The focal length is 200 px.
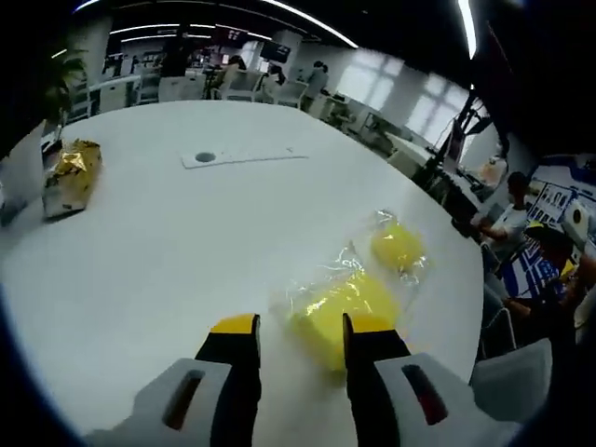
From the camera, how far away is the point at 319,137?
65.4cm

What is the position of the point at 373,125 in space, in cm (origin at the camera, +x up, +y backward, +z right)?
(240.4, -415.0, 175.2)

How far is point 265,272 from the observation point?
20.5 cm

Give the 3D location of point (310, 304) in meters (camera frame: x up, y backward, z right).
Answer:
(-0.066, -0.151, 0.007)

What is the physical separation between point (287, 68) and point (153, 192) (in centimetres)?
677.3

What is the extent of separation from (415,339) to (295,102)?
10.688ft

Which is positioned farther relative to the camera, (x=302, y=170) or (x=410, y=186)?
(x=410, y=186)

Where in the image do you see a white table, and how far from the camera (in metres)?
[186, 251], 0.186 metres

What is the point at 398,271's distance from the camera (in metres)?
0.268

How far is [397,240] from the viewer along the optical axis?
263 mm

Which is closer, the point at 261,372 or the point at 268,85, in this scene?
the point at 261,372

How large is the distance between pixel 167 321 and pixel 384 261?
281mm

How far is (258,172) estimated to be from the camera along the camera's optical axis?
0.346 m

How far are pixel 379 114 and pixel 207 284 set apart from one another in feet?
16.933

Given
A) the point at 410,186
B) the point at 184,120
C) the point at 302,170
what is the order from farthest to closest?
1. the point at 410,186
2. the point at 184,120
3. the point at 302,170

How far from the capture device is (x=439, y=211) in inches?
22.33

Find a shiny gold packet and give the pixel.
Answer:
(73,172)

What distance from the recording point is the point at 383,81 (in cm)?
364.7

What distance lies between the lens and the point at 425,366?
45 millimetres
